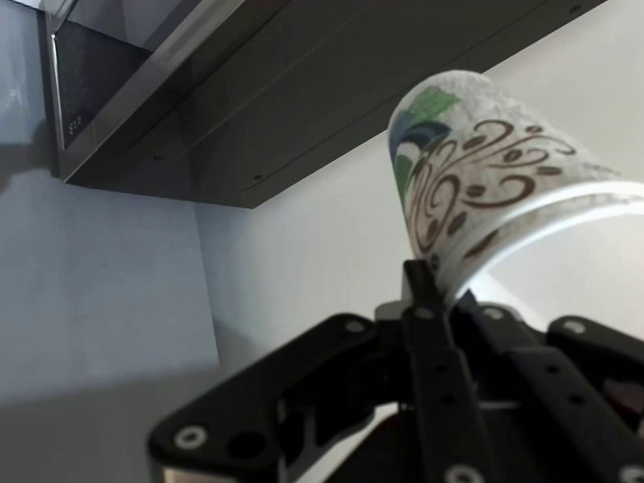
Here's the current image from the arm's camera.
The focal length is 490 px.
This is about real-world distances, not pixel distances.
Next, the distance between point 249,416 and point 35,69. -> 76.5 centimetres
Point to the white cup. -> 484,153
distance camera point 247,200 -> 80.9 centimetres
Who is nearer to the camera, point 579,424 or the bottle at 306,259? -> no bottle visible
